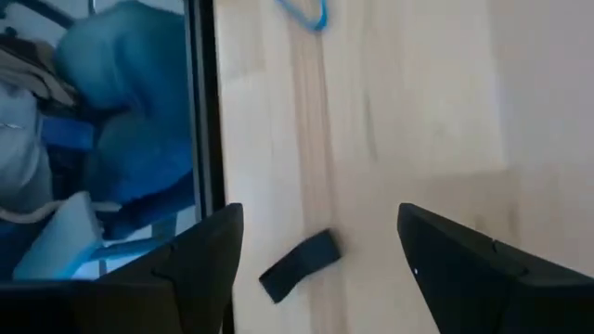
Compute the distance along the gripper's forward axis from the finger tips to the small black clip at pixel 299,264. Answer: Roughly 6.3 cm.
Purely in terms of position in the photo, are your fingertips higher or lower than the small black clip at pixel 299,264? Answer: Higher.
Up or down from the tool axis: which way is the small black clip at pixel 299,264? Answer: Down.
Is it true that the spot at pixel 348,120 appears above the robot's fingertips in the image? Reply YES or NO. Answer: YES.
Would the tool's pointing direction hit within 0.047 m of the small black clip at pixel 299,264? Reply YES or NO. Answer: NO.
